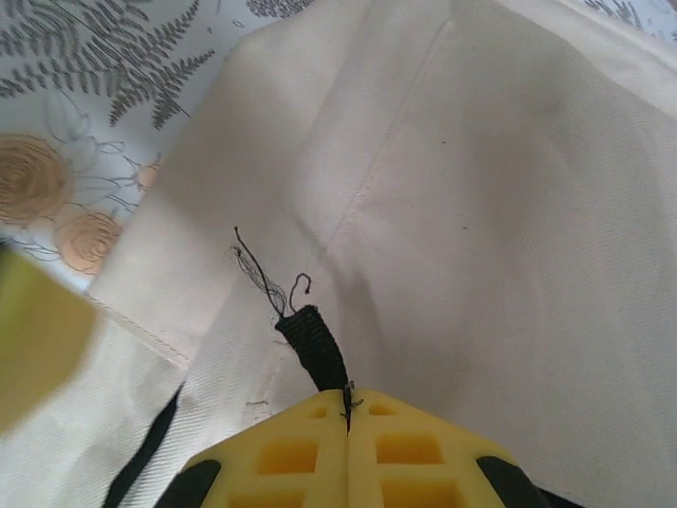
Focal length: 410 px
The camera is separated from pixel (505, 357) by 0.20 m.
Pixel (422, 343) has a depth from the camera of 0.19 m.
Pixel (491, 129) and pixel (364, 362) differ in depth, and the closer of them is pixel (364, 362).
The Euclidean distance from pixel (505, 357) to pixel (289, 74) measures 0.18 m.
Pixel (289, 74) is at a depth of 0.21 m.
